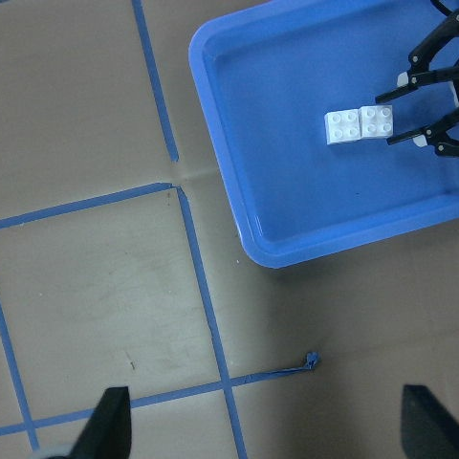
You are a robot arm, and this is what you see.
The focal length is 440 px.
Operator: vertical gripper-frame offset to the tray at pixel (x=212, y=96) (cm)?
Robot: Estimate: 16.2 cm up.
Operator: Estimate depth: the tray at pixel (x=212, y=96). (Unit: cm)
Robot: 45.9 cm, roughly.
Operator: teleop check: sideways distance from claw to the tray at pixel (x=212, y=96) (cm)?
Robot: Probably 3.7 cm left.
Operator: How far is the blocks at pixel (x=360, y=124) in front of your fingers, counting only the direction they point (cm)?
Robot: Approx. 33.0 cm.
Operator: which direction should the robot hand go, and how much, to face the blocks at pixel (x=360, y=124) straight on
(Unit: cm)
Robot: Go 12.0 cm right and 13.5 cm up.
